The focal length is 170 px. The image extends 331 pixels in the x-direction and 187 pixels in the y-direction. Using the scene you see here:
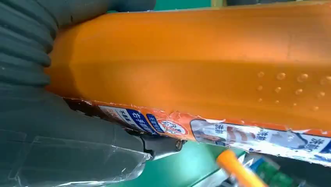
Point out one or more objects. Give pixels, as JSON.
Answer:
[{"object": "bottle", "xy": [194, 66]}]

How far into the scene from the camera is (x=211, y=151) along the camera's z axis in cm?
63.0
